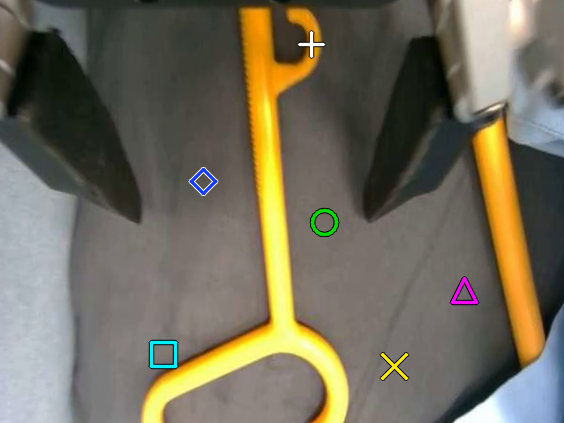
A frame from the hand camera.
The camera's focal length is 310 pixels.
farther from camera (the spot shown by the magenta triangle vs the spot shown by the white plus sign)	The spot shown by the magenta triangle.
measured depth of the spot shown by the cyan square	0.150 m.
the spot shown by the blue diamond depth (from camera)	0.137 m.
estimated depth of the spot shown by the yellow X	0.150 m.
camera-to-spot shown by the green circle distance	0.138 m.
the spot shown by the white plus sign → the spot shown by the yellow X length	0.119 m.
